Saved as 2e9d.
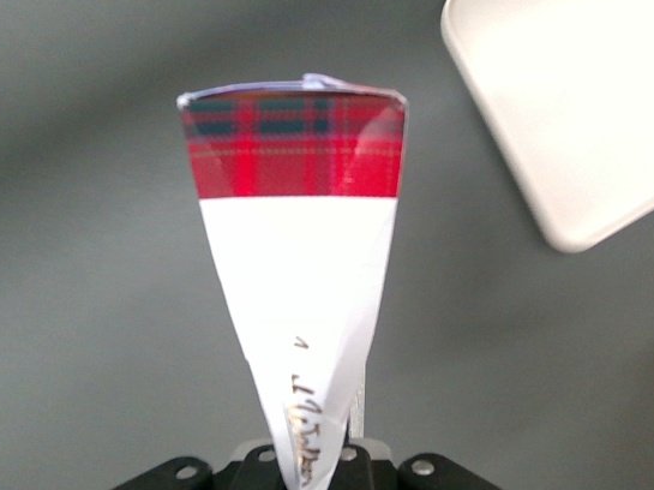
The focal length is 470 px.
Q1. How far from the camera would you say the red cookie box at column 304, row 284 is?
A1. 10 centimeters

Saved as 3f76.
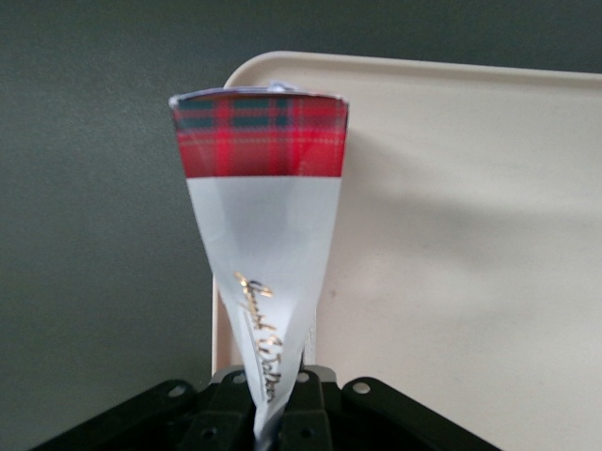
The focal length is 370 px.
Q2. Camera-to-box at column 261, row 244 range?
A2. 10 centimeters

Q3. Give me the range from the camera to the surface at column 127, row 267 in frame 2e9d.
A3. 44 centimeters

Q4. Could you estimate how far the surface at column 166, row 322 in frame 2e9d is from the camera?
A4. 45 centimeters

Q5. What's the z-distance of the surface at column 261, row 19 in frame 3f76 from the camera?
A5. 19 centimeters

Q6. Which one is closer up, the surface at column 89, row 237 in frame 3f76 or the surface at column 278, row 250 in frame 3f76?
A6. the surface at column 278, row 250 in frame 3f76

